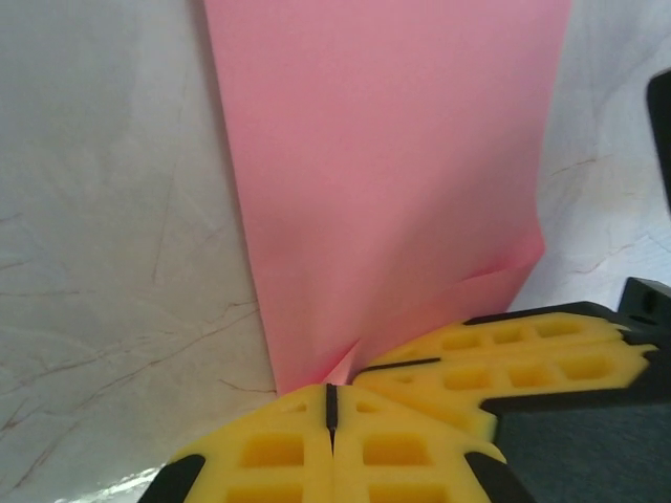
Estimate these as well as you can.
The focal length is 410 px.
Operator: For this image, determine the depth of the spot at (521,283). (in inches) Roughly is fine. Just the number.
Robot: 5
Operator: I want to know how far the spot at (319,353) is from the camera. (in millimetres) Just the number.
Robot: 98
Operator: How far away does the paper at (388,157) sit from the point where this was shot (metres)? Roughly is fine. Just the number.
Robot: 0.09
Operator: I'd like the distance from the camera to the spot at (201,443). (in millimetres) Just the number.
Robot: 66
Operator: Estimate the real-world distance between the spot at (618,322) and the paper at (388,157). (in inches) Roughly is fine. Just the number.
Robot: 3
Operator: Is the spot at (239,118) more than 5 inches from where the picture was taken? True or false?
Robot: false
